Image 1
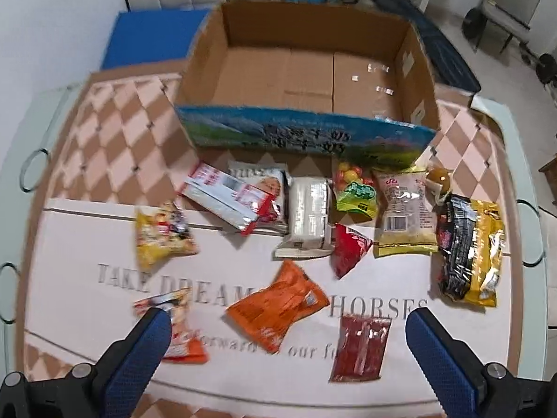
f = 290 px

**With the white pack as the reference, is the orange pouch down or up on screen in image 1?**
down

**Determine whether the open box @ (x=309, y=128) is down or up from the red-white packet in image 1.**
up

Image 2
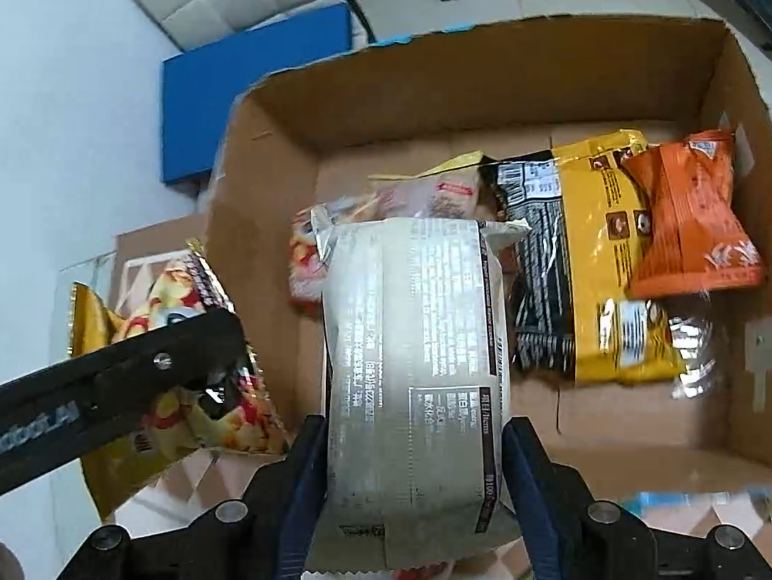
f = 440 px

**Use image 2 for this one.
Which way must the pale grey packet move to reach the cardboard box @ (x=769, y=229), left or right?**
right

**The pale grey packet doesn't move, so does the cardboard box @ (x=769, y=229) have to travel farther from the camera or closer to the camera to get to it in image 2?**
closer

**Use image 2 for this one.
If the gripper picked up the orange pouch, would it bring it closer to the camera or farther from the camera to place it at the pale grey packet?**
closer

